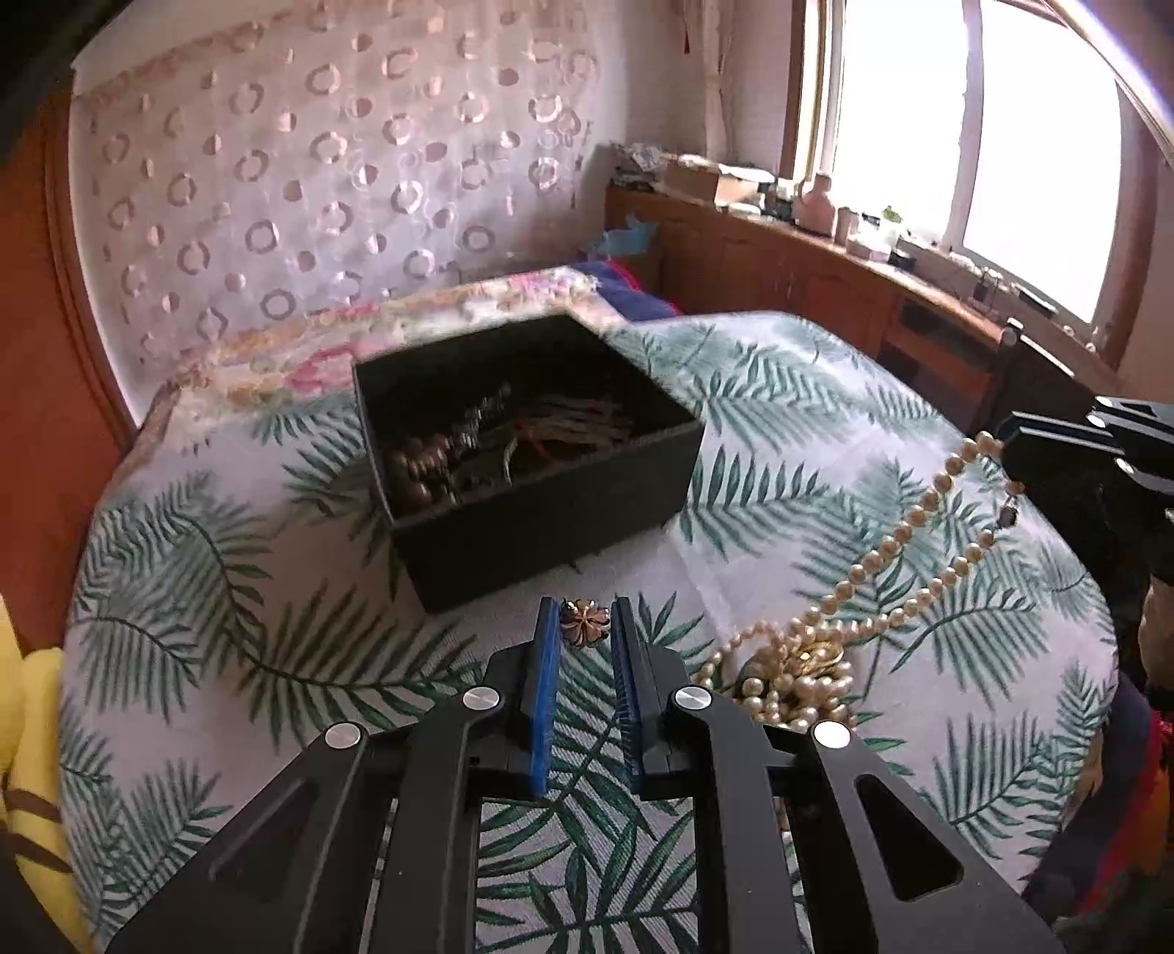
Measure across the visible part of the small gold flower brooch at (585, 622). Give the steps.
Real span: about 1.3 cm
Endpoints: (585, 600), (585, 646)
Span in pixels = 646 - 600 = 46 px
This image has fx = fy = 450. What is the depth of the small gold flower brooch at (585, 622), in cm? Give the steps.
Depth = focal length * real span / span in pixels = 450 * 1.3 / 46 = 12.7 cm
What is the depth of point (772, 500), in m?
0.226
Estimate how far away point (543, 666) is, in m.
0.089
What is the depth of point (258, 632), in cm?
15.5
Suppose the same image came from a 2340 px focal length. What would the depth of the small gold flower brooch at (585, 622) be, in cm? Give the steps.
Depth = focal length * real span / span in pixels = 2340 * 1.3 / 46 = 66.1 cm
